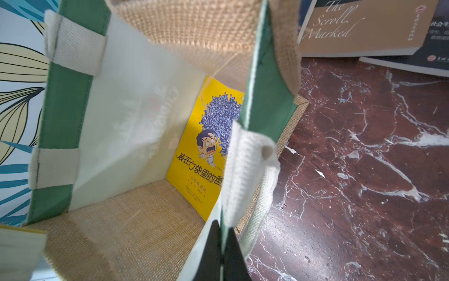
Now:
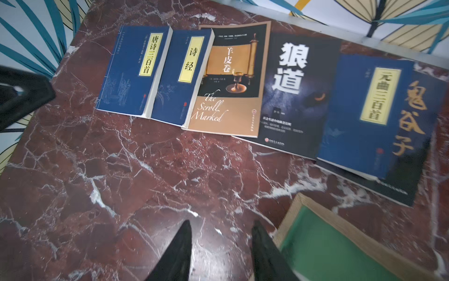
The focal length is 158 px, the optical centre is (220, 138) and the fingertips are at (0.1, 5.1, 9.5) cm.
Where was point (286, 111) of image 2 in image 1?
out of view
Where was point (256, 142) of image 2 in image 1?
[404, 65]
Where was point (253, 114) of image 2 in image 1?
[417, 14]
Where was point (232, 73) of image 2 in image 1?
out of view
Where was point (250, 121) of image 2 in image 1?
[410, 25]
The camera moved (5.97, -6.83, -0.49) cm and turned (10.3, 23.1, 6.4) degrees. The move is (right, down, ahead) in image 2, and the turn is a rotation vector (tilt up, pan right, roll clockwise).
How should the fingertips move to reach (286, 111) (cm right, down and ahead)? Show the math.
Same point in image 1: out of view, so can't triangulate
Depth ≈ 28.1 cm
Right of the camera ≈ 11.8 cm
Down from the camera ≈ -4.5 cm
From the fingertips = (right, down, depth) − fingertips = (11.8, -4.5, 28.1) − (0.1, 5.1, 9.5) = (11.7, -9.6, 18.6) cm
Is that point where the fingertips would close? no
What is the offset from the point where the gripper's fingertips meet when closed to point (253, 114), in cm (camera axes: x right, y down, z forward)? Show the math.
Same point in image 1: (417, 14)
Lens distortion: small, but non-square pixels can throw off triangulation
Depth ≈ 27.0 cm
Right of the camera ≈ 5.6 cm
Down from the camera ≈ -3.8 cm
From the fingertips = (right, down, depth) − fingertips = (5.6, -3.8, 27.0) − (0.1, 5.1, 9.5) = (5.5, -8.9, 17.5) cm
Is that point where the fingertips would close? no
